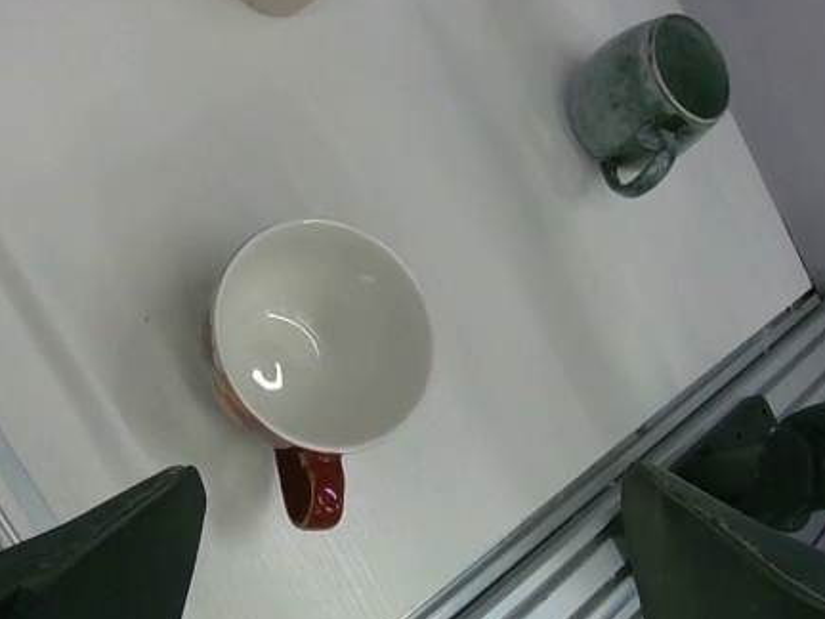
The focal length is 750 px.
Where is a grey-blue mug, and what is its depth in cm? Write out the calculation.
Location: (652, 90)
Opposite edges: (586, 153), (712, 42)
Size in the image = √((712 − 586)² + (153 − 42)²) = 168 px
Actual size ≈ 11.2 cm
Depth = focal length × actual size / size in the image = 750 × 11.2 / 168 = 50.0 cm
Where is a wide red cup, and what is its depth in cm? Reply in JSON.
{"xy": [321, 337], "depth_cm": 42.1}
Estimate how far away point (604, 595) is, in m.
0.504
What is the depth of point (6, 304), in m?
0.353
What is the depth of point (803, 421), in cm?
46.5
